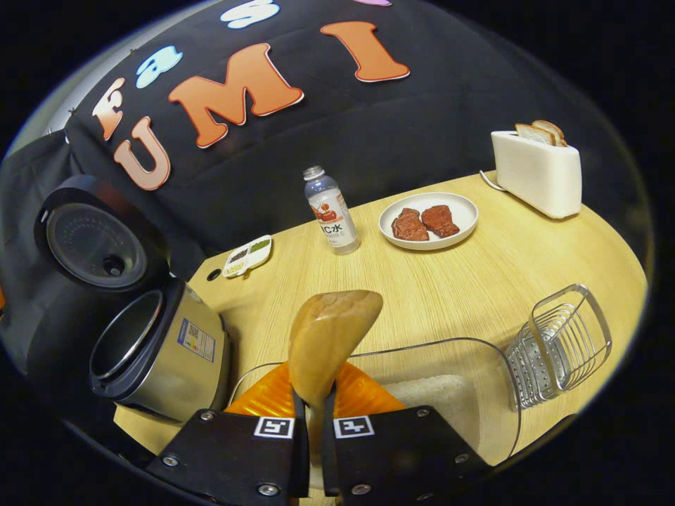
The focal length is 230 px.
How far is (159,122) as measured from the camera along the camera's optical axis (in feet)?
1.464

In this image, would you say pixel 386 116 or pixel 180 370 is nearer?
pixel 180 370

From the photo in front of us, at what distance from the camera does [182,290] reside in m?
0.255

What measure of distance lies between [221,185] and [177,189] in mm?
195

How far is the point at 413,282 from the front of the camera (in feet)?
1.113

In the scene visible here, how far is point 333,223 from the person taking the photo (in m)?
0.423

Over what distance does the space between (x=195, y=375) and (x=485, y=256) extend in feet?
1.497

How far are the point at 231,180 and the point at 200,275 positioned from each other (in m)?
0.396

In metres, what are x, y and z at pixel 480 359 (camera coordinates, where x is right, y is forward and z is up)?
(0.168, 0.191, -0.134)

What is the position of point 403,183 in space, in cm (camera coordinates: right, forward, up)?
(20.4, 64.0, 23.8)

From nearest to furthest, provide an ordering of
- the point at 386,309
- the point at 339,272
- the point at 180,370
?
the point at 180,370, the point at 386,309, the point at 339,272

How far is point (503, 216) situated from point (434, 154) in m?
0.321

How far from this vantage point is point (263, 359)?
30.3 cm

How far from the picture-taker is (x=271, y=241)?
0.684 meters

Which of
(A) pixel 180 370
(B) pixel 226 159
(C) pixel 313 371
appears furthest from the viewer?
(B) pixel 226 159

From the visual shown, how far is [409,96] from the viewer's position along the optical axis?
1.504 feet

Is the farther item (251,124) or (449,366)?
(251,124)

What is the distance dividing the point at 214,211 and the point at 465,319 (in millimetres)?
800

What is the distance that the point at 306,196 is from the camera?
40.9 cm

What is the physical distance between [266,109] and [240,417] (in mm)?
697

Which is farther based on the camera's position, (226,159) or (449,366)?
(226,159)

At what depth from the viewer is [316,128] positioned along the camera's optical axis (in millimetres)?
533

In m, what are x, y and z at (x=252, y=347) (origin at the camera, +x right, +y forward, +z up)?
(-0.141, 0.332, -0.183)
